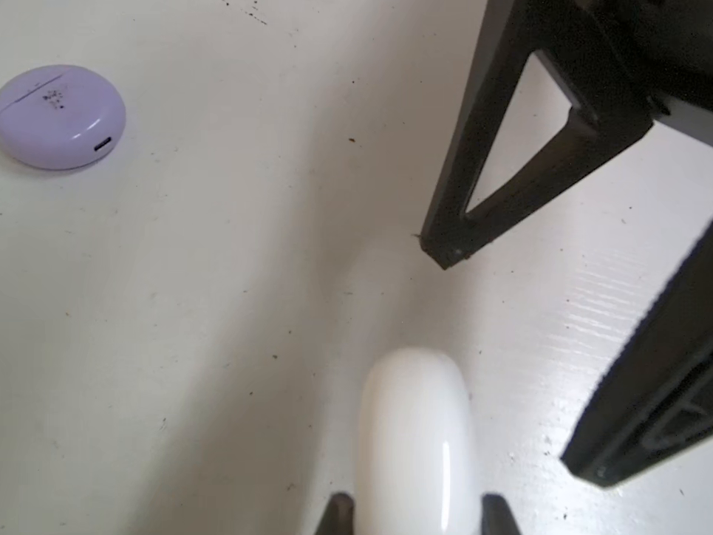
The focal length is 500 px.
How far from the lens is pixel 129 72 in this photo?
0.27 m

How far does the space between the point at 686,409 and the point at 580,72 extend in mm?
85

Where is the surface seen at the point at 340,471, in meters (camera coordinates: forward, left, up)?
(0.179, 0.004, -0.066)

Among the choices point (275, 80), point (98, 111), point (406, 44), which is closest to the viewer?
point (98, 111)

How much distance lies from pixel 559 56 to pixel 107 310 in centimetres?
18.1

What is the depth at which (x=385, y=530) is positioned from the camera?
2.96 inches

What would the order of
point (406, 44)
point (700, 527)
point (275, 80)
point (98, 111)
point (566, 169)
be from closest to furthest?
point (566, 169)
point (700, 527)
point (98, 111)
point (275, 80)
point (406, 44)

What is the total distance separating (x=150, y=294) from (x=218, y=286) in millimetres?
25

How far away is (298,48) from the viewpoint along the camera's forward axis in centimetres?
29.2

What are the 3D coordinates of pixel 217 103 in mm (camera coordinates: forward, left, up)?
(263, 70, 80)

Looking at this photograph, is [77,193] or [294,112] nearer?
[77,193]

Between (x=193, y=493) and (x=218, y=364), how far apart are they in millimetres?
41

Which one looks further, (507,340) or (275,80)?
(275,80)

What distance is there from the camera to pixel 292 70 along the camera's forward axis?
281mm

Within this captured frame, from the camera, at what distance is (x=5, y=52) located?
26.9 centimetres

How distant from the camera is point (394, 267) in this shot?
22.2 centimetres

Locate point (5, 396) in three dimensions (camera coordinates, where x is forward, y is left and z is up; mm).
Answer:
(186, 116, -40)

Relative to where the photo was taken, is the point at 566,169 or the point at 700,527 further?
the point at 700,527

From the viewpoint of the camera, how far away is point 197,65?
0.28m

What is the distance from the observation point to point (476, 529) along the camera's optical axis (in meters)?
0.08

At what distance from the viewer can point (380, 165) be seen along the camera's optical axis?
252mm

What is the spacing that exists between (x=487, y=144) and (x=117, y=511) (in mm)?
155

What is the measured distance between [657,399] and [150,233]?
202 millimetres
